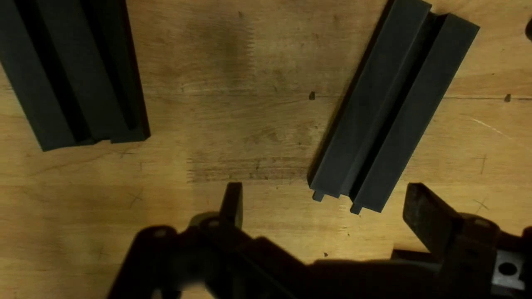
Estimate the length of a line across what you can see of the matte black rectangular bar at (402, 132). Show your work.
Actual size ≈ 14.9 cm
Edges: (365, 207), (460, 18)
Size in pixels = √((460 − 365)² + (207 − 18)²) = 212 px
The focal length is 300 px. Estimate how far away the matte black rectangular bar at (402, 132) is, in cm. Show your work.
Depth = focal length × actual size / size in pixels = 300 × 14.9 / 212 = 21.1 cm
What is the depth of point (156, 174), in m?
0.249
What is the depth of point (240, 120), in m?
0.238
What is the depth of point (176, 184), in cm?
25.2
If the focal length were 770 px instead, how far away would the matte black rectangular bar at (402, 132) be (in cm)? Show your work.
Depth = focal length × actual size / size in pixels = 770 × 14.9 / 212 = 54.1 cm
